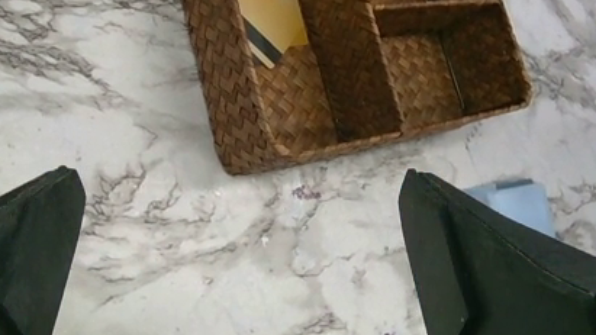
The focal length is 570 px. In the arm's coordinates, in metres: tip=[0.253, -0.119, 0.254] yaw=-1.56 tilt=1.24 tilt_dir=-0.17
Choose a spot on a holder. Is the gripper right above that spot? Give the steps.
Holder: at (506, 195)
Going straight down, the gripper lands at: (73, 254)
Gap right in the picture: about 0.379 m
Gap up in the picture: about 0.065 m
Picture right, in the arm's axes = (cos(yaw), sin(yaw)) = (cos(-1.56), sin(-1.56)) = (0.011, -1.000)
Picture up, in the arm's axes = (-sin(yaw), cos(yaw)) = (1.000, 0.011)
Move = gap right * picture right + gap up * picture up = 0.379 * (0.011, -1.000) + 0.065 * (1.000, 0.011) = (0.069, -0.378) m
Target = tip + move = (0.253, -0.119) + (0.069, -0.378) = (0.322, -0.497) m
Length of the move = sqrt(0.069^2 + (-0.378)^2) = 0.384 m
Lined up (within 0.02 m)? 0.384 >= 0.02, so no
